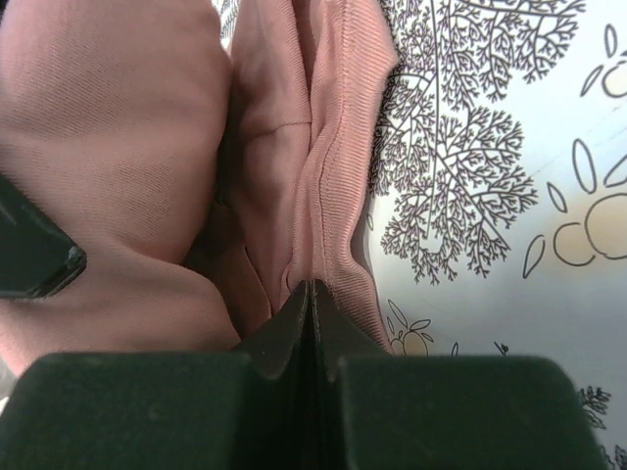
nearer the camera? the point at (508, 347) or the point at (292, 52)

The point at (508, 347).

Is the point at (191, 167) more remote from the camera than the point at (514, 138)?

Yes.

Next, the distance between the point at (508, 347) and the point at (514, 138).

4.5cm.

